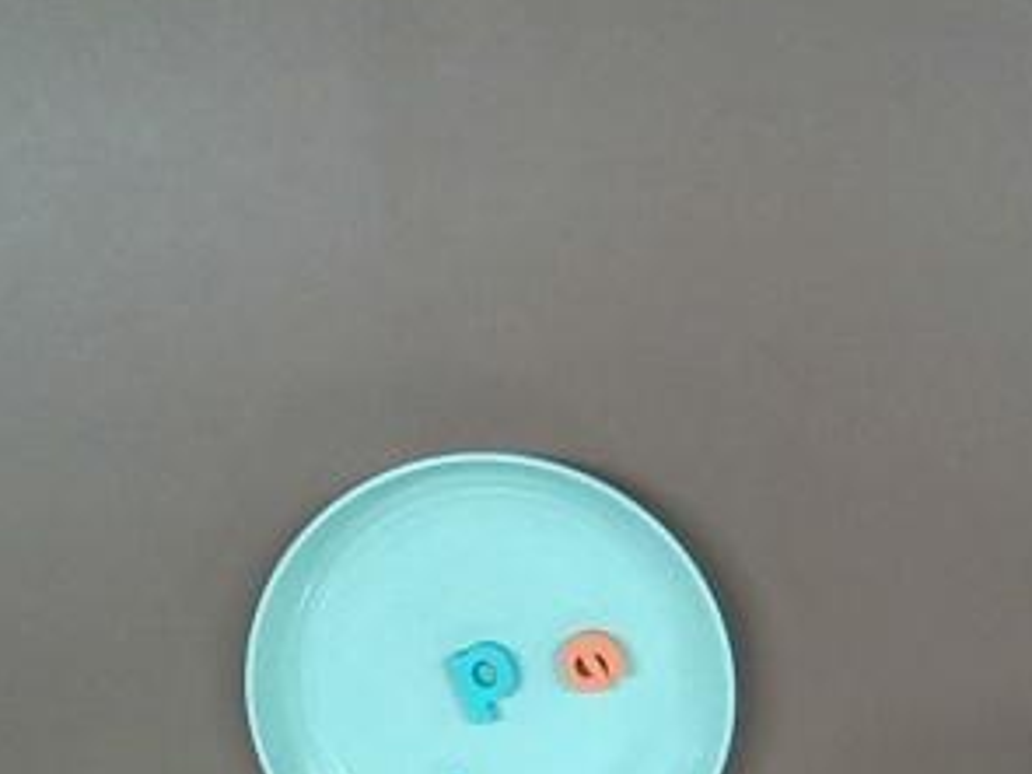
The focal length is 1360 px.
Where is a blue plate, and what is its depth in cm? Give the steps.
Position in the image: (491, 663)
Endpoints: (246, 688), (732, 688)
Apparent span = 732 - 246 = 486 px
Real span: about 19.8 cm
Depth = focal length * real span / apparent span = 1360 * 19.8 / 486 = 55.4 cm
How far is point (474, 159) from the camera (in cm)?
52.5
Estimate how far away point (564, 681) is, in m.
0.57
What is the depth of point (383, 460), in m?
0.55
